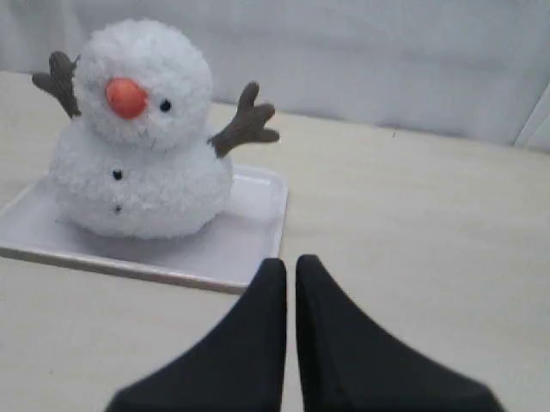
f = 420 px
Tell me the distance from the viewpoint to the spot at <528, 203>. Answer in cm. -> 55.5
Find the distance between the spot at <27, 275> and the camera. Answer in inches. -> 13.8
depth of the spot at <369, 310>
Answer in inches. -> 14.5
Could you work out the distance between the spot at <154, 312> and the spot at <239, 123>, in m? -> 0.171
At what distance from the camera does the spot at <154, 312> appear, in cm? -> 33.6
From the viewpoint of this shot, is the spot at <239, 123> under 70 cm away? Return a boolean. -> true
